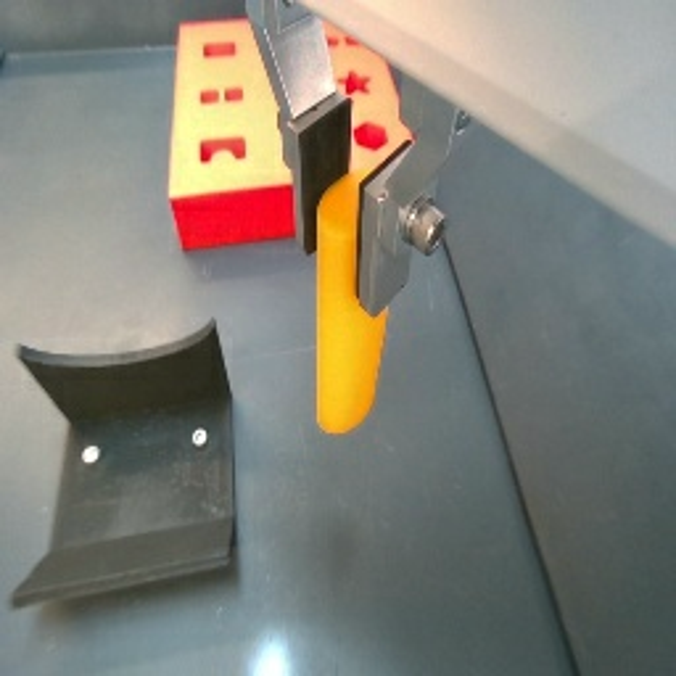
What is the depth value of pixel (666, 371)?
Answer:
25 cm
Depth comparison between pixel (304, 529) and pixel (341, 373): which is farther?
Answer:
Pixel (304, 529)
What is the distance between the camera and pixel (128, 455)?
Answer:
29 cm
